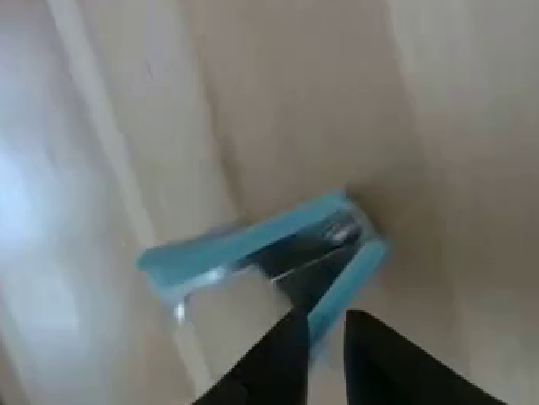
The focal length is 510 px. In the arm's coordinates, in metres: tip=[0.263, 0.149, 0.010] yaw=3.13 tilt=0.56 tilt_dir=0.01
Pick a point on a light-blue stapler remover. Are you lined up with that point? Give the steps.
Light-blue stapler remover: pixel (259, 256)
Going straight down, the gripper lands at: (356, 300)
Offset right in the image ≈ -0.020 m
Offset up in the image ≈ 0.012 m
Image right, in the arm's axes = (cos(yaw), sin(yaw)) = (cos(3.13), sin(3.13)) = (-1.000, 0.012)
Image up, in the arm's axes = (-sin(yaw), cos(yaw)) = (-0.012, -1.000)
Move = offset right × image right + offset up × image up = -0.020 × (-1.000, 0.012) + 0.012 × (-0.012, -1.000) = (0.020, -0.012) m
Target = tip + move = (0.263, 0.149) + (0.020, -0.012) = (0.283, 0.137) m
Distance to move = √(0.020² + (-0.012)²) = 0.023 m
Lined up (within 0.02 m)? 0.023 ≥ 0.02, so no
